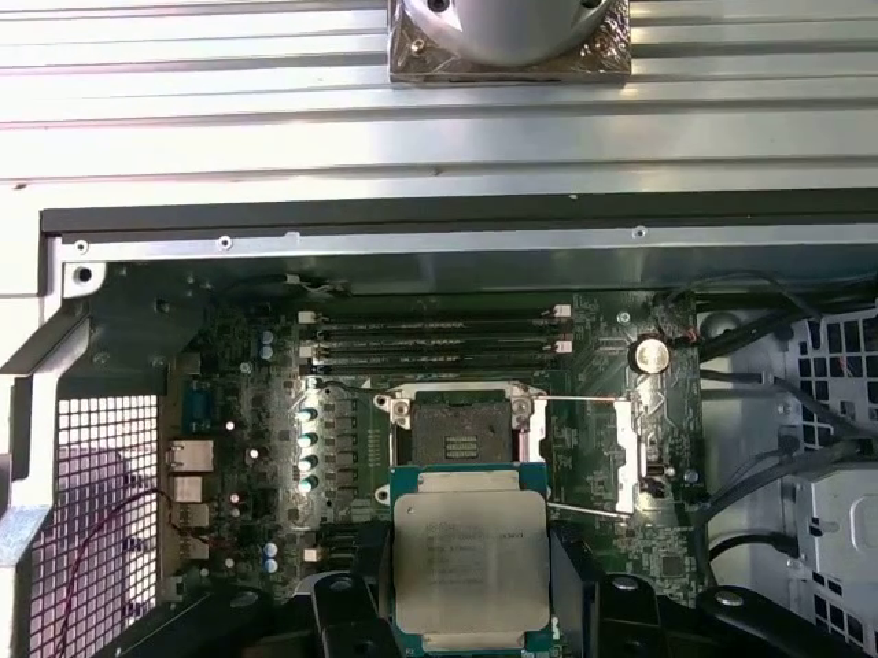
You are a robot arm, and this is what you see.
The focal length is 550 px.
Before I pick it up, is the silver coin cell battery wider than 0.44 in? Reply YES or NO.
YES
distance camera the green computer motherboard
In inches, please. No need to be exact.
13
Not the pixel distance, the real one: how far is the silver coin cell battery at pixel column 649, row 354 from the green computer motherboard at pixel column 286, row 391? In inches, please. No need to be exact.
9
